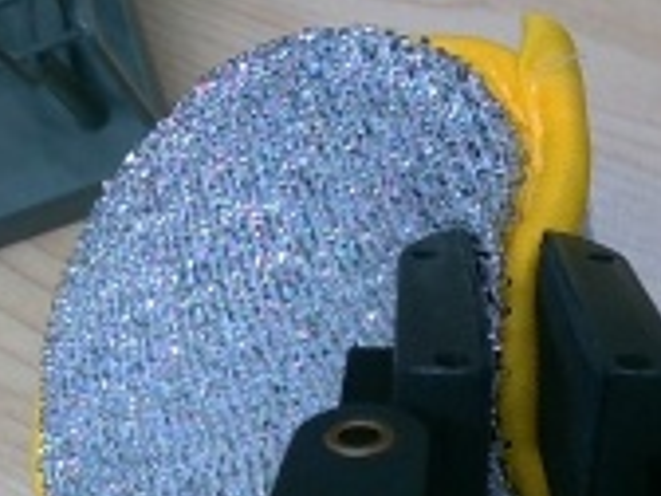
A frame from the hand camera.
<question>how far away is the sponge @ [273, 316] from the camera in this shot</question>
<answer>~12.4 cm</answer>
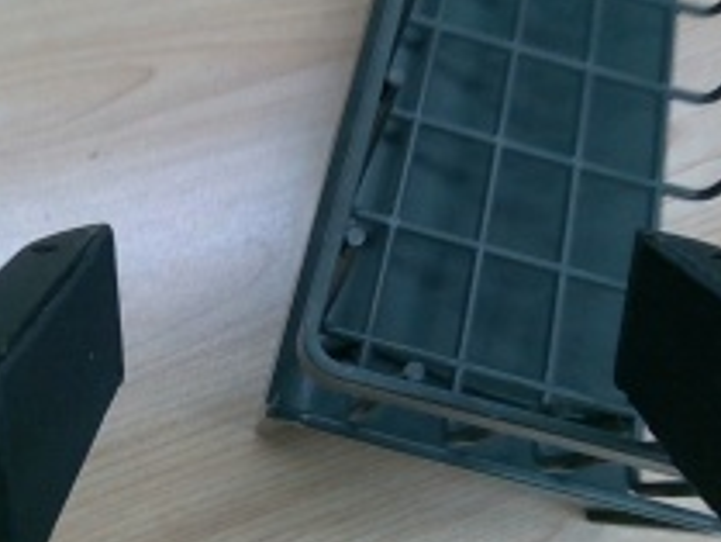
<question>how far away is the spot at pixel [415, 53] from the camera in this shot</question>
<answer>~23.2 cm</answer>
